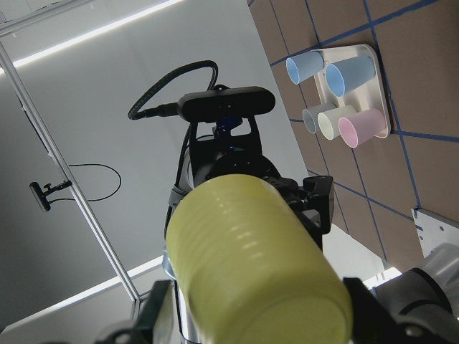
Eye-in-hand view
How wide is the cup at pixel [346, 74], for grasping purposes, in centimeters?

Around 6.4 cm across.

